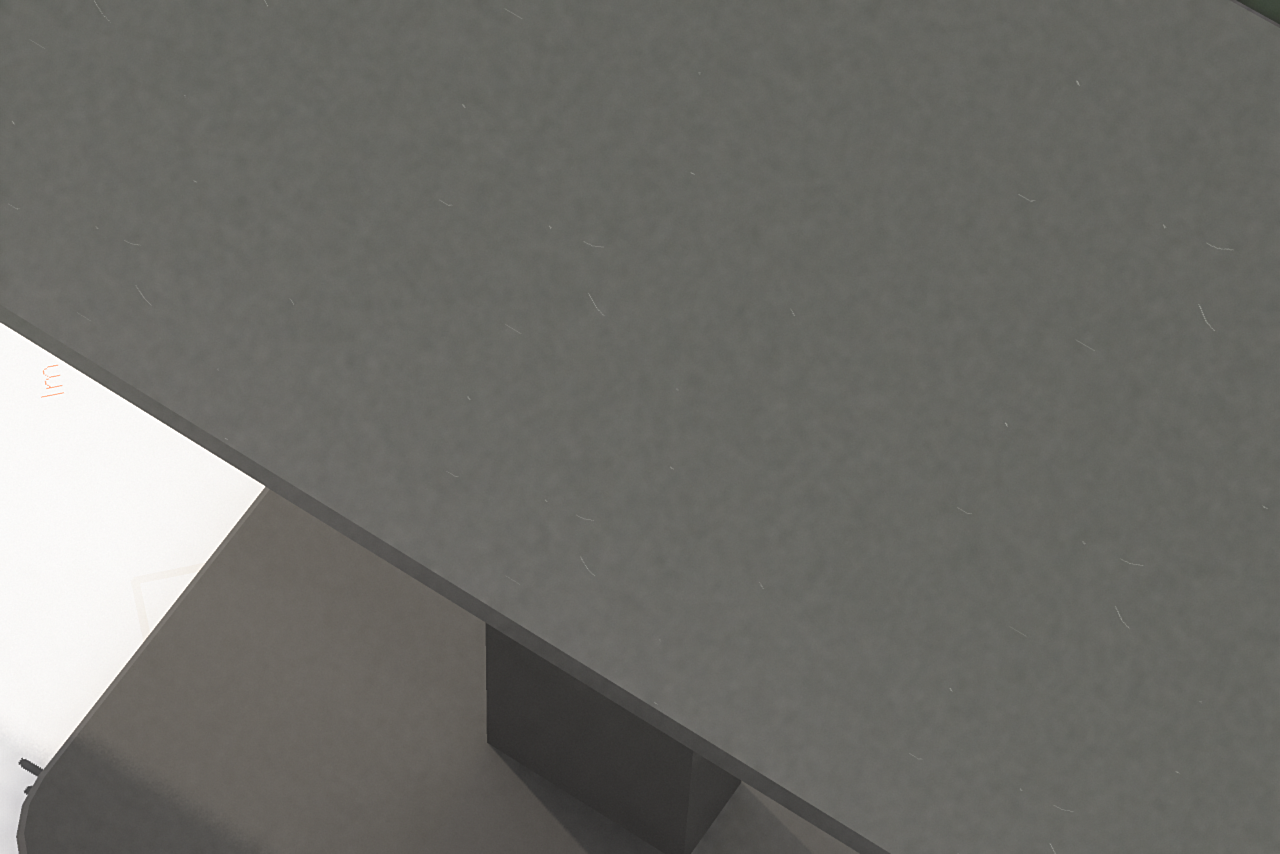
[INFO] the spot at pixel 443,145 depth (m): 0.829
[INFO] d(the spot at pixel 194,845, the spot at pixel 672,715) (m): 0.151
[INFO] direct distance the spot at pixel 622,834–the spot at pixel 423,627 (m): 0.071
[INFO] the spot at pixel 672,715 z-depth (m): 0.980
